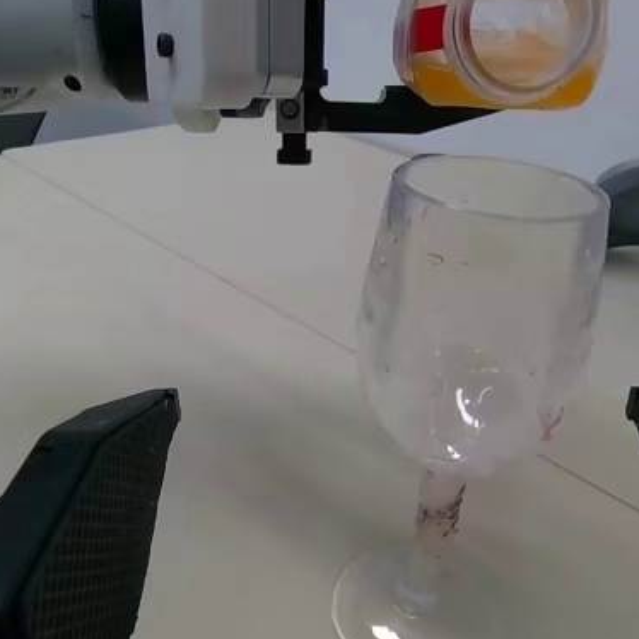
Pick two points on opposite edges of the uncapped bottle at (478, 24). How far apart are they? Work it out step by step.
Actual size ~ 5.8 cm
Edge pixels: (397, 22), (607, 28)
Size in the image = sqrt((607 - 397)**2 + (28 - 22)**2) = 210 px
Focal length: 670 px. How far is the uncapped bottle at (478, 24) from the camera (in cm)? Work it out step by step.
Depth = focal length * actual size / size in the image = 670 * 5.8 / 210 = 18.5 cm
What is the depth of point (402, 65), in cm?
19.9
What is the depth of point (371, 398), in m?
0.204
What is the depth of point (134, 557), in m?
0.082
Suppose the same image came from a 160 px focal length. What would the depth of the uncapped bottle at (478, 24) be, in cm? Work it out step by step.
Depth = focal length * actual size / size in the image = 160 * 5.8 / 210 = 4.4 cm
